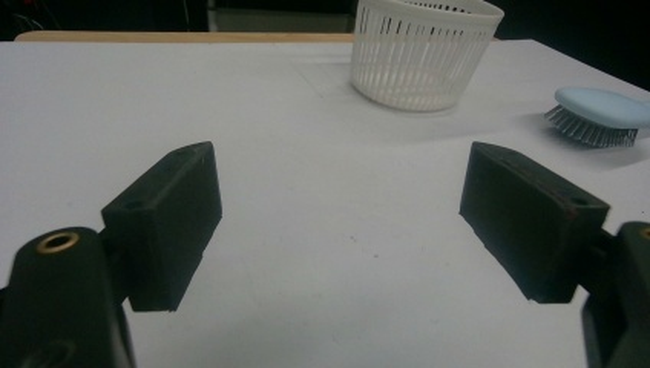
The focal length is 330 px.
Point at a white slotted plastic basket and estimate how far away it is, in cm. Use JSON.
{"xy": [423, 39], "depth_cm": 28.2}
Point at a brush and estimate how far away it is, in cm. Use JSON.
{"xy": [597, 117], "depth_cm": 29.8}
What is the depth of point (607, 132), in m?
0.32
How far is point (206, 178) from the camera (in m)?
0.10
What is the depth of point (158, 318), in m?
0.14
